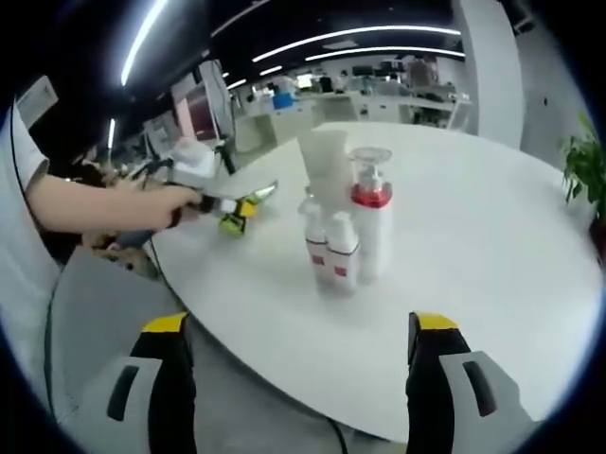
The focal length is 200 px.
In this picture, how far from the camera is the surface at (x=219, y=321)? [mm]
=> 253 millimetres
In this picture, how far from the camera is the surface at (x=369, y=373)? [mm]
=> 163 millimetres
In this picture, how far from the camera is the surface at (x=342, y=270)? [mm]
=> 216 millimetres
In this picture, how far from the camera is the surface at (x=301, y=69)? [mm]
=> 3650 millimetres
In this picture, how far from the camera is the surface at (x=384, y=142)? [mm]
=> 679 millimetres
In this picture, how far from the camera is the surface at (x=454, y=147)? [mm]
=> 562 millimetres
